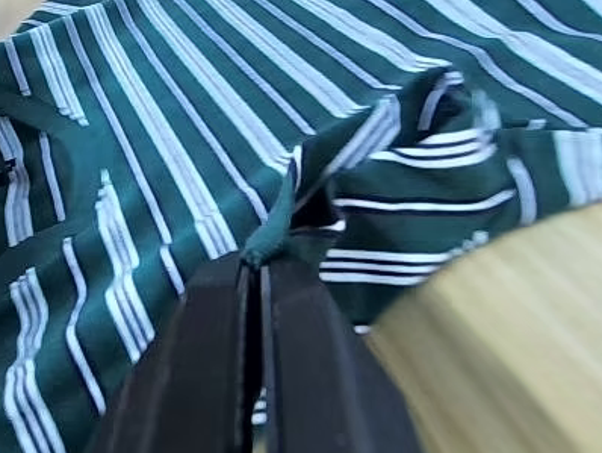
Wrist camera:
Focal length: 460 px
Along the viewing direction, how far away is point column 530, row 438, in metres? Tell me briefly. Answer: About 0.118 meters from the camera.
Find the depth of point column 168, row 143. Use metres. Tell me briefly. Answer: I'd estimate 0.195 meters.
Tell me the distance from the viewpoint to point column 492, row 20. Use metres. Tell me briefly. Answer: Point column 492, row 20 sits about 0.198 meters away.
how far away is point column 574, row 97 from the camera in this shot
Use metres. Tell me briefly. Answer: About 0.166 meters from the camera.
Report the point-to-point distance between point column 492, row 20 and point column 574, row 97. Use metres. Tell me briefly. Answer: Looks like 0.054 meters.
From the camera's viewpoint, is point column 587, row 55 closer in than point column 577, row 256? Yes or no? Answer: no
